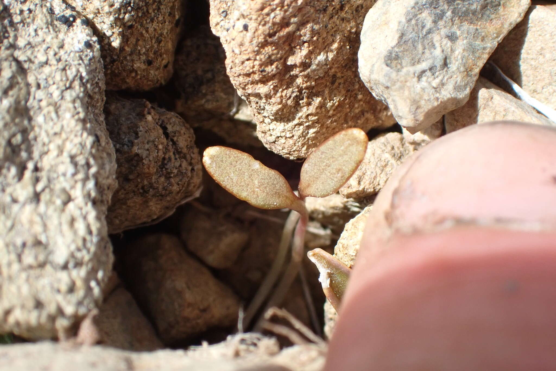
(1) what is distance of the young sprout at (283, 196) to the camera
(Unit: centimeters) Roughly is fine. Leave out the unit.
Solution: 3
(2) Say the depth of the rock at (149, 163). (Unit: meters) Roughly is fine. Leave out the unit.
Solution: 0.03
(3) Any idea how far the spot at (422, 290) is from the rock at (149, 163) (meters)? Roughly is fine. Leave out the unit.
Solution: 0.02
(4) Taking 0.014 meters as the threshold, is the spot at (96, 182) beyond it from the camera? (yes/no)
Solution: yes
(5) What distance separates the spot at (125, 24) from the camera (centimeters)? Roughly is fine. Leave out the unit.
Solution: 3
